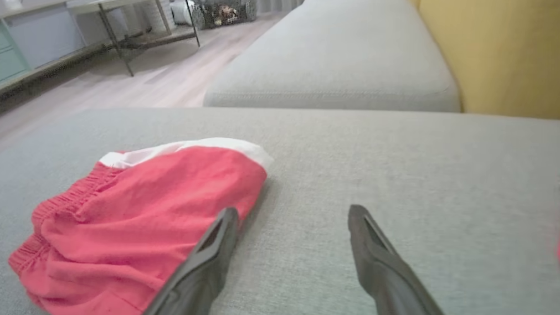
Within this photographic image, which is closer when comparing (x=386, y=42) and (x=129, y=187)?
(x=129, y=187)

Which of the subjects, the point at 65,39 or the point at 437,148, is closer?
the point at 437,148

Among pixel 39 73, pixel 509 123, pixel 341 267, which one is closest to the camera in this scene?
pixel 341 267

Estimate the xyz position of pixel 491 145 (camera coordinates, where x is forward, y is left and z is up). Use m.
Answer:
(0.280, -0.223, 0.013)

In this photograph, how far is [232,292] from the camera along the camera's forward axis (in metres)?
0.180

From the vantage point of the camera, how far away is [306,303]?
0.167m

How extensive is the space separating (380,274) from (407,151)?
235mm

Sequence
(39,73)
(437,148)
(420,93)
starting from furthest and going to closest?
1. (39,73)
2. (420,93)
3. (437,148)

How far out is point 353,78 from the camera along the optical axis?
561 mm

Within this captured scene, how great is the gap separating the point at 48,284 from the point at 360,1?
1.325 metres

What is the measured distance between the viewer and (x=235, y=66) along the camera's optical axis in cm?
69.7

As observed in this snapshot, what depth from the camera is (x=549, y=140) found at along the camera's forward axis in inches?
11.11

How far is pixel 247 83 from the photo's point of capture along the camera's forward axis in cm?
62.0

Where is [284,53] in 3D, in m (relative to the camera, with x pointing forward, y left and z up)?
(0.694, -0.013, 0.249)

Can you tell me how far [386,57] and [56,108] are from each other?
192.0cm

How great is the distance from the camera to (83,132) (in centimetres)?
44.9

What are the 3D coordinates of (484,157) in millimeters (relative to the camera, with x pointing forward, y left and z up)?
(264, -204, 1)

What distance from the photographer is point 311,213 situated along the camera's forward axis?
22.6 centimetres

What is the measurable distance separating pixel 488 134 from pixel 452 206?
146 millimetres

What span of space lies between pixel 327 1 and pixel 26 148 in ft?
4.030

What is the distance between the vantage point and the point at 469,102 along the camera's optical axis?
51.9 cm

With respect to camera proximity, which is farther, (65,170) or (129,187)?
(65,170)

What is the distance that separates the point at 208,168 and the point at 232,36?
8.843 feet
